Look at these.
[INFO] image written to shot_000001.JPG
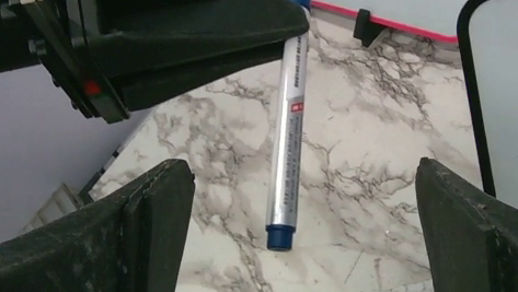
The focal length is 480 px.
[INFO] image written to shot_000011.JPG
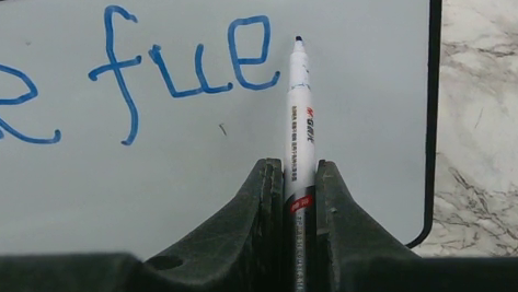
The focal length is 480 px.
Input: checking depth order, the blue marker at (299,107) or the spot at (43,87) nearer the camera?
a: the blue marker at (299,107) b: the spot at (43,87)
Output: a
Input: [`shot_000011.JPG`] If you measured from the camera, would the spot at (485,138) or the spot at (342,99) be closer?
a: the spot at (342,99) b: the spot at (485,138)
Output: a
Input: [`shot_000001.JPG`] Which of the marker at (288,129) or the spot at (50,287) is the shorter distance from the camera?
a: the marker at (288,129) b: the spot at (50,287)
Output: b
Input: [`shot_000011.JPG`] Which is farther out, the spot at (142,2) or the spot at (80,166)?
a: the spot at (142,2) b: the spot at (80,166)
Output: b
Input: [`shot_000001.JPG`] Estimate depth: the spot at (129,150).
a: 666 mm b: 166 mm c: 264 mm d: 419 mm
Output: a
